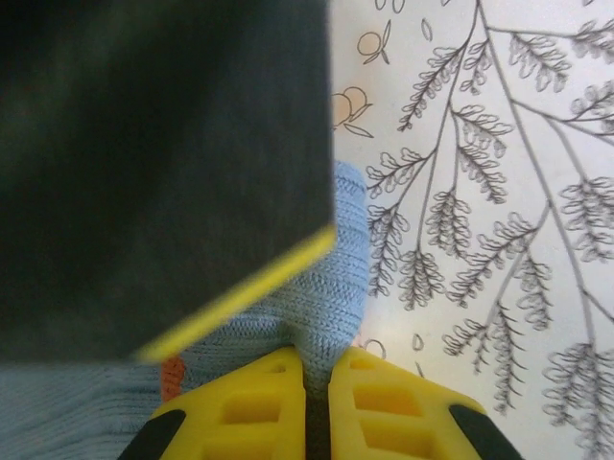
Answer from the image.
the spot at <515, 43>/the spot at <32, 425> farther from lens:
The spot at <32, 425>.
distance from camera to the spot at <44, 374>:
12.9 cm.
the spot at <552, 330> range from camera:
8.6 cm.
distance from camera to the spot at <419, 61>:
10.1 cm.
the spot at <573, 219> distance from viewpoint:
8.6 cm.
the spot at <551, 331> observed depth:
8.6 cm.
